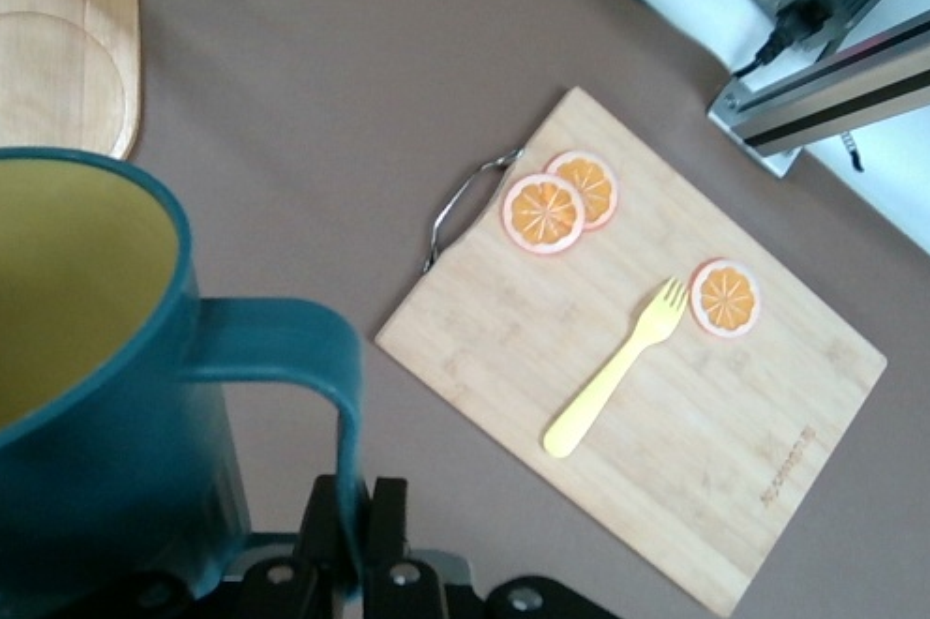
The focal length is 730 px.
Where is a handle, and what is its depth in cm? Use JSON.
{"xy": [576, 419], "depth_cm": 50.6}
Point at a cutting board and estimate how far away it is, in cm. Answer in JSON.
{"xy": [719, 432], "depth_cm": 53.2}
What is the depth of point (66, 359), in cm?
16.3
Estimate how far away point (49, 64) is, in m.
0.471
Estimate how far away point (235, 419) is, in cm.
48.6
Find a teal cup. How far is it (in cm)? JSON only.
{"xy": [17, 359], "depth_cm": 16.8}
